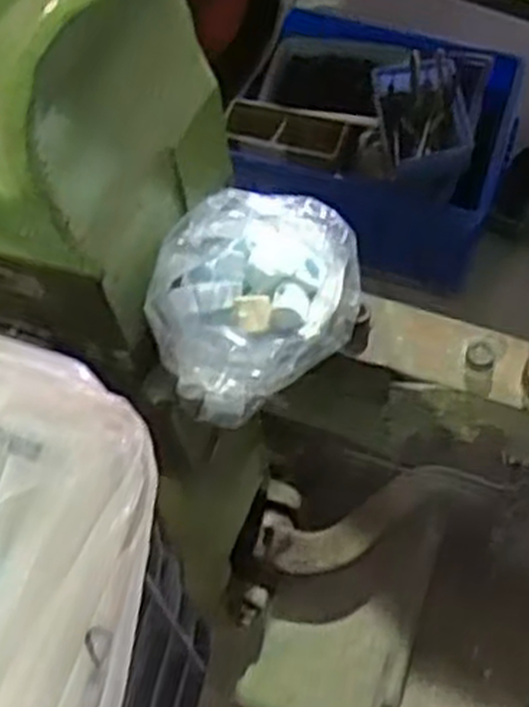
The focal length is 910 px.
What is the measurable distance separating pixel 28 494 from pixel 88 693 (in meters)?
0.075

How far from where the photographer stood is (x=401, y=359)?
1.864 ft

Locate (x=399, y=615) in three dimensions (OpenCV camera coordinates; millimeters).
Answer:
(200, 377, 1366)

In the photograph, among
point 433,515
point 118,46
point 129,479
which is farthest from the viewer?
point 433,515

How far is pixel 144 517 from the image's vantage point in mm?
376

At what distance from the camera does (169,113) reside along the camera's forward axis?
554 millimetres

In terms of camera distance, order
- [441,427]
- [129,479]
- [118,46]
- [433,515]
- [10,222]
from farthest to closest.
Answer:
[433,515]
[441,427]
[118,46]
[10,222]
[129,479]

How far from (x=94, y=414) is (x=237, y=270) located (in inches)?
8.90

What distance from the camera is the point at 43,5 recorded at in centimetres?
32.6

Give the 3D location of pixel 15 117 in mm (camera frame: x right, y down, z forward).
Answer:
(-105, -100, 390)

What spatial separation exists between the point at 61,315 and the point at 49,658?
0.254m

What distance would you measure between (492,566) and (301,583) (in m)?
0.344

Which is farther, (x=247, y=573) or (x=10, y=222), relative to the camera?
(x=247, y=573)

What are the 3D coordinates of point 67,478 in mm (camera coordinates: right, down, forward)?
(-76, 47, 371)

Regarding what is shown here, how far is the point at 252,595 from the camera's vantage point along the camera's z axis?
4.111ft

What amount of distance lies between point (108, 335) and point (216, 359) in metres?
0.072

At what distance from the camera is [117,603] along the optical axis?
360 millimetres

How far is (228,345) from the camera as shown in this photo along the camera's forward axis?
0.547 meters

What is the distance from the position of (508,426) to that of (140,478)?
0.949ft

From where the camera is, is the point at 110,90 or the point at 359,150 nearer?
the point at 110,90

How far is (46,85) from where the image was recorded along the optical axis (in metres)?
0.538

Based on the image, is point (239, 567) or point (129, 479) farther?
point (239, 567)

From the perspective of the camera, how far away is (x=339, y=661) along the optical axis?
1314 mm
